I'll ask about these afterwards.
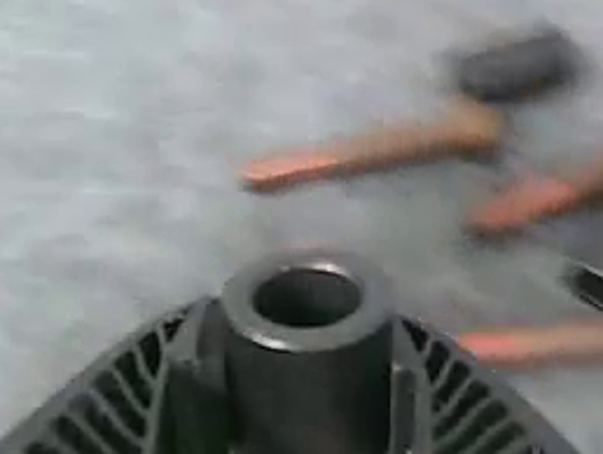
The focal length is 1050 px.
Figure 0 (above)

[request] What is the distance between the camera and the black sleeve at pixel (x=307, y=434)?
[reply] 123 millimetres.
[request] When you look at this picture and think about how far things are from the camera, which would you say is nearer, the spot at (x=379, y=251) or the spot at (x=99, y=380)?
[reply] The spot at (x=99, y=380).
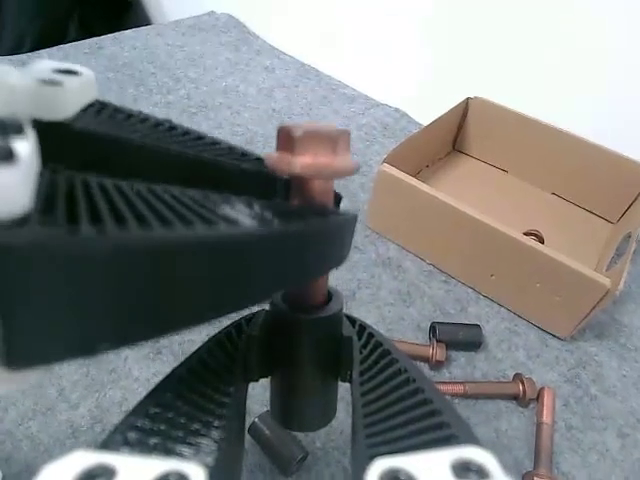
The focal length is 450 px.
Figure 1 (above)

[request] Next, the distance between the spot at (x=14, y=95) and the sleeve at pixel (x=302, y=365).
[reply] 86 millimetres.
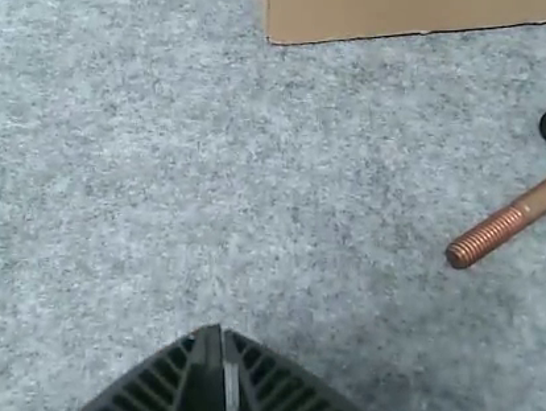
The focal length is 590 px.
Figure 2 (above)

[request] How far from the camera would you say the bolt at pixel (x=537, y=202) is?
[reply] 203 millimetres.
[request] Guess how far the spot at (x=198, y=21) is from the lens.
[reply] 263 millimetres.
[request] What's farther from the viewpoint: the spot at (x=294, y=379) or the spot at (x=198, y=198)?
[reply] The spot at (x=198, y=198).
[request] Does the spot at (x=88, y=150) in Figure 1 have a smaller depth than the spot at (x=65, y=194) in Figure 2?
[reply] Yes.
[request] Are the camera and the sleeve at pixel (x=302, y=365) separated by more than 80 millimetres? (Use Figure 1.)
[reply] Yes.
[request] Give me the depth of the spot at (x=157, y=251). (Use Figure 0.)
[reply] 300 millimetres.
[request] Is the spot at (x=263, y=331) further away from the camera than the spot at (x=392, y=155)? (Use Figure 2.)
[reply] No.
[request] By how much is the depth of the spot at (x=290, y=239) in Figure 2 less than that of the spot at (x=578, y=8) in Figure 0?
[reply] 122 millimetres.
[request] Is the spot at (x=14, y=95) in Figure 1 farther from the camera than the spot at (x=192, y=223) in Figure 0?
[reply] No.
